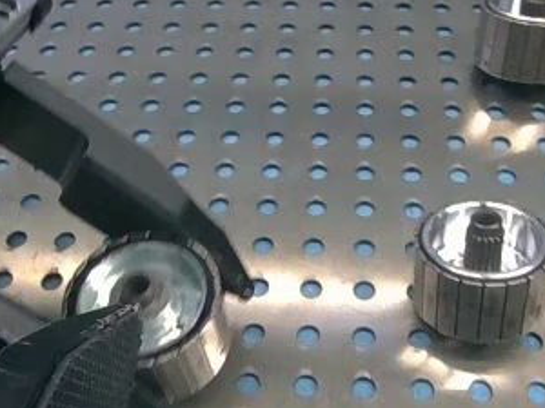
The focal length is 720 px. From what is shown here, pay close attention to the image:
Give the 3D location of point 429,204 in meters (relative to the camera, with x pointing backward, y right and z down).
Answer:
(-0.230, 0.051, 0.000)

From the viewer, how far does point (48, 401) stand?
72 millimetres

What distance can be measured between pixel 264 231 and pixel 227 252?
0.037 metres

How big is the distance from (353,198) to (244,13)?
11.0cm

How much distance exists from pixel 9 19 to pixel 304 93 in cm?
13.0

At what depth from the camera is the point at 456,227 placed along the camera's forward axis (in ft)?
0.635

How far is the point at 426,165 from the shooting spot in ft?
0.795

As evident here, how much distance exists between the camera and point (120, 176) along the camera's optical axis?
6.88 inches

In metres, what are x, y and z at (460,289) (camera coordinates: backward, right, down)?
(-0.177, 0.047, 0.022)

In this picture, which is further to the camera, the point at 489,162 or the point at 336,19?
the point at 336,19

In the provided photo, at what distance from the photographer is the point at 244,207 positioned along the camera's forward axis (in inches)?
9.12

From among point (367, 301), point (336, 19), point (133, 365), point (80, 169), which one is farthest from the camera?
point (336, 19)

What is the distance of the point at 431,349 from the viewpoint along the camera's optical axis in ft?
0.639

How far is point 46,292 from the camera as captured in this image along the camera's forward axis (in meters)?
0.212

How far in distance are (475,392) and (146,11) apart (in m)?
0.206

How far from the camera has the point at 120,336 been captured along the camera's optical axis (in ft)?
0.316

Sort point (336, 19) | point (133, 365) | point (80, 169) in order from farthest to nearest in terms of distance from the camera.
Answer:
point (336, 19)
point (80, 169)
point (133, 365)

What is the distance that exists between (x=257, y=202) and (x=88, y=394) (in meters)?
0.153

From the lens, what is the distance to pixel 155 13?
0.998 ft

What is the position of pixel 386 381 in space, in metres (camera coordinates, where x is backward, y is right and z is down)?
(-0.189, 0.031, 0.048)

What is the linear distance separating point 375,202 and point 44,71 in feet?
0.459

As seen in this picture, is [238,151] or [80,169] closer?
[80,169]

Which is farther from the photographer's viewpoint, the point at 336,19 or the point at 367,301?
the point at 336,19
